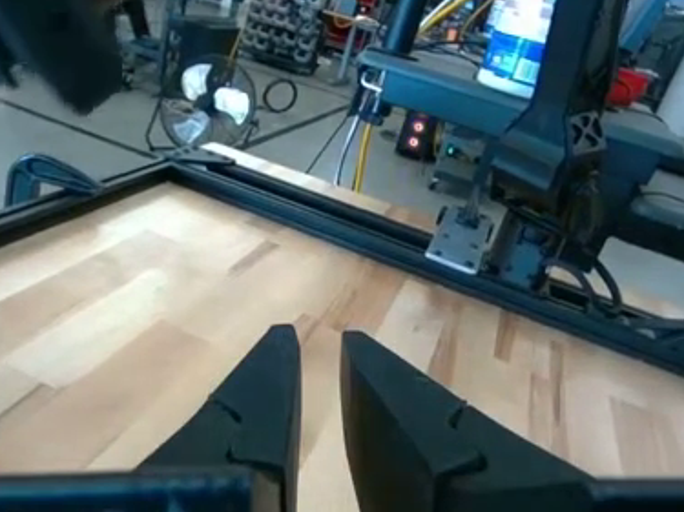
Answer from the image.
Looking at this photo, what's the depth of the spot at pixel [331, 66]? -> Roughly 177.6 inches.
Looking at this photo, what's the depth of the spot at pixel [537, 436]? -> Roughly 15.6 inches.
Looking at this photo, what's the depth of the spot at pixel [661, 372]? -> Roughly 20.8 inches.
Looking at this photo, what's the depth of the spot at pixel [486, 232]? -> Roughly 23.4 inches.
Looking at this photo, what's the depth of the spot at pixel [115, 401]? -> Roughly 12.2 inches.
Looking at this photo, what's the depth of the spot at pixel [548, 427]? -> Roughly 16.1 inches.
